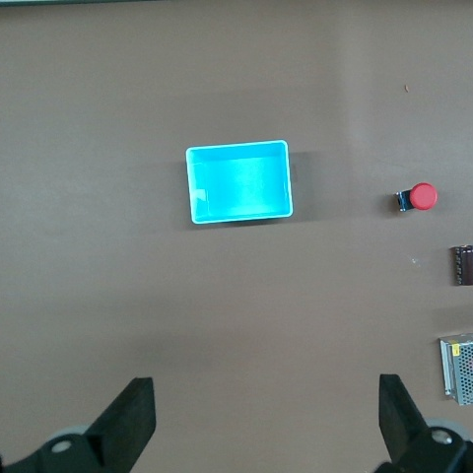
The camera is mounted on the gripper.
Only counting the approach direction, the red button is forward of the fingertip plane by 376 mm.
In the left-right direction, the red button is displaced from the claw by 192 mm to the right.
